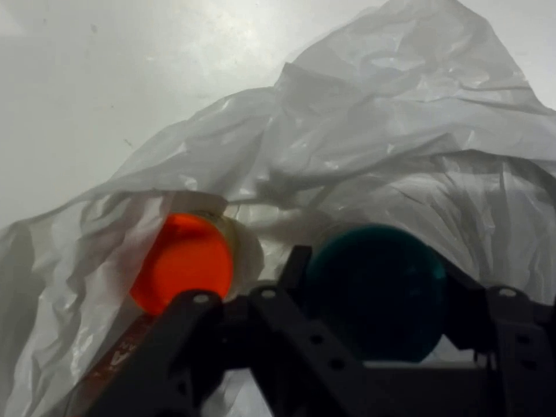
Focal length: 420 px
Q: Which object lies further away from the lens, pixel 555,292 or pixel 458,119? Return JSON.
A: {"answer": "pixel 555,292"}
Q: Say whether pixel 108,252 sits closer to the lens than pixel 458,218 does. Return JSON.
A: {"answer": true}
Q: Of the two, pixel 552,270 and pixel 463,389, which one is farther back? Return JSON.
A: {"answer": "pixel 552,270"}
Q: Distance of pixel 555,292 relative to pixel 108,252 in cm? Return JSON.
A: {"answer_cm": 22.9}
Q: Please give distance of pixel 275,267 from pixel 458,119. Give it in cm. Return JSON.
A: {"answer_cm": 8.8}
